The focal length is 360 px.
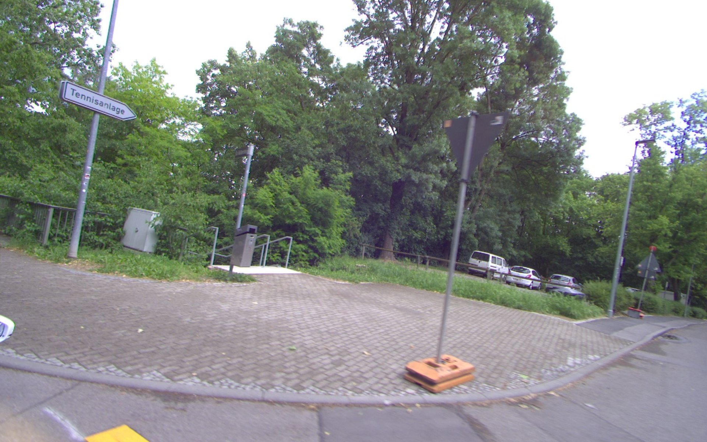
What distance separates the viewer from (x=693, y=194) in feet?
85.3

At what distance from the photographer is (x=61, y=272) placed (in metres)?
6.37

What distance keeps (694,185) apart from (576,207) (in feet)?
82.8

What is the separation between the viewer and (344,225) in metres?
18.8

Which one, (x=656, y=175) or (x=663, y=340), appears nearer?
(x=663, y=340)

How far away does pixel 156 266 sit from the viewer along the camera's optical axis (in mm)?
7652

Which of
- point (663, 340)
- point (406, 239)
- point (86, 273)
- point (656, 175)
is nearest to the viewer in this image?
point (86, 273)

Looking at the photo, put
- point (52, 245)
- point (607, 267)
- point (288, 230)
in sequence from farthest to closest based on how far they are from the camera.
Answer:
point (607, 267) > point (288, 230) > point (52, 245)

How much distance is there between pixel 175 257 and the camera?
9.10 metres

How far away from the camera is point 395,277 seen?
14.0 meters

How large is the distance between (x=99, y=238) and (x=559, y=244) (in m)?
58.2

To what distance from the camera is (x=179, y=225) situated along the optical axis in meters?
9.18

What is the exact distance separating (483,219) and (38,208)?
2911cm

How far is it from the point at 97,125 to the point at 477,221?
99.7ft

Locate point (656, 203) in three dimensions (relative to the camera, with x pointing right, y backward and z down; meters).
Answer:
(21.89, -26.40, -1.90)

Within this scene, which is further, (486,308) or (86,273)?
(486,308)

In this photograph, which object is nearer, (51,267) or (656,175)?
(51,267)

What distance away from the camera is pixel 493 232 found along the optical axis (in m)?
28.6

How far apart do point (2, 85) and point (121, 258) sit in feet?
60.3

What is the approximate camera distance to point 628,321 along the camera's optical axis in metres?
12.6

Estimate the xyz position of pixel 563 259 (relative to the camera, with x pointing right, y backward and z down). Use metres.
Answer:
(34.35, -59.89, 4.45)

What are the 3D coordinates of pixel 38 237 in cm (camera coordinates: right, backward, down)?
(-747, -857, 16)

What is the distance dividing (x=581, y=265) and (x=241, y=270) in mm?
59919
